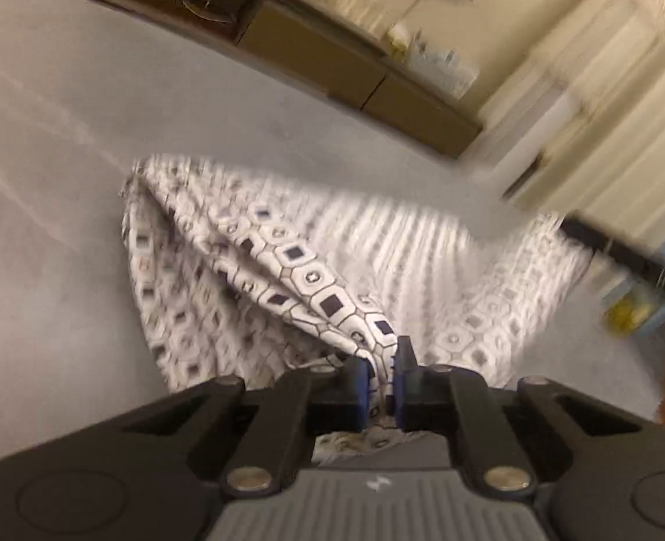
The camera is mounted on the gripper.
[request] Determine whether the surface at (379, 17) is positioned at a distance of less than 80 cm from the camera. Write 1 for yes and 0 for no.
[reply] 0
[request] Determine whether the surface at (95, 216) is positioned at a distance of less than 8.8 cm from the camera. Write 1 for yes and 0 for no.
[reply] 0
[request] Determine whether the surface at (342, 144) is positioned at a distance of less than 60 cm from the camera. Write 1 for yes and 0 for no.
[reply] 1
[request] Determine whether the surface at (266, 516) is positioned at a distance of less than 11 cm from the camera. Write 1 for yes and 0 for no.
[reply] 1
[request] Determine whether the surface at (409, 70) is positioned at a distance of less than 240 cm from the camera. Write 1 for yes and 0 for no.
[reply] 1
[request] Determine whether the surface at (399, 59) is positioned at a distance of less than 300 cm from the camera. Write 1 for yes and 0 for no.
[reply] 1
